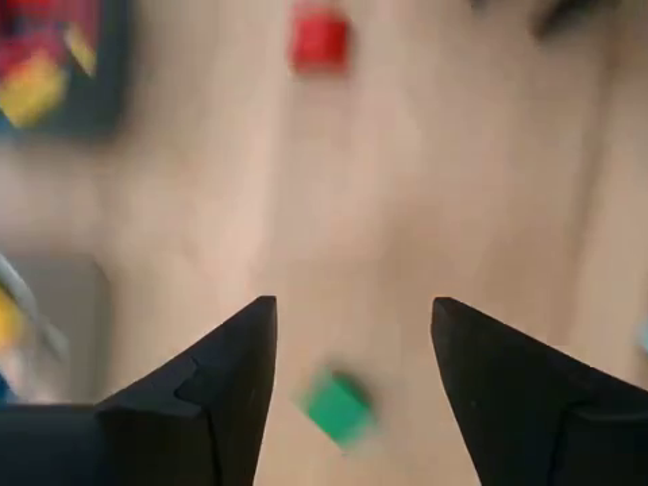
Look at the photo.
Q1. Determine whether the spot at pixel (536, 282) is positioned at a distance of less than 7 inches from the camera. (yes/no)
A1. No.

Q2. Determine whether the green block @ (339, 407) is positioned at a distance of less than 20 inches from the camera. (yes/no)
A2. Yes.

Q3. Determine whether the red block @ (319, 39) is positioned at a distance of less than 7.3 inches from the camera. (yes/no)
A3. No.

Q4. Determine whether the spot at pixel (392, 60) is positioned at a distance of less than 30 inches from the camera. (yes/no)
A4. Yes.

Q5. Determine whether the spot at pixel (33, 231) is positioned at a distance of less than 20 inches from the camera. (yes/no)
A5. Yes.

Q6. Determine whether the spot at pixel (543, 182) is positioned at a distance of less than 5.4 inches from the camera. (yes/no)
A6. No.

